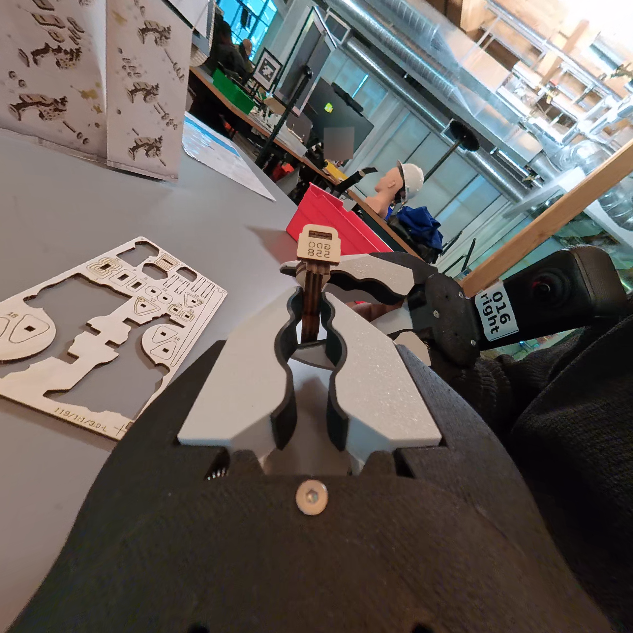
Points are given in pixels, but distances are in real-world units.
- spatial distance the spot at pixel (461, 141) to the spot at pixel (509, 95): 1.60 m
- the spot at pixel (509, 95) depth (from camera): 3.54 m
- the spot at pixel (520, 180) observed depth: 4.76 m
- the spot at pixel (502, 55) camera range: 3.64 m
